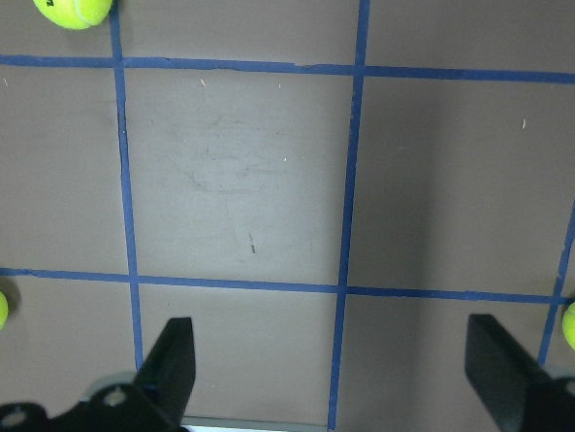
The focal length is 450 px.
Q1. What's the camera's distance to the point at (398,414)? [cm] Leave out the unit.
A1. 56.0

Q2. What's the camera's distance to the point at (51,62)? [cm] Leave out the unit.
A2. 45.4

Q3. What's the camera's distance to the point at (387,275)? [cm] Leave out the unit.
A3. 50.4

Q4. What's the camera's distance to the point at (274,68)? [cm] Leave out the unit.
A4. 44.4

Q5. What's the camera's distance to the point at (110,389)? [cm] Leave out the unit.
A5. 10.0

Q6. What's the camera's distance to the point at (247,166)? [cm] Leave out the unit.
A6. 47.6

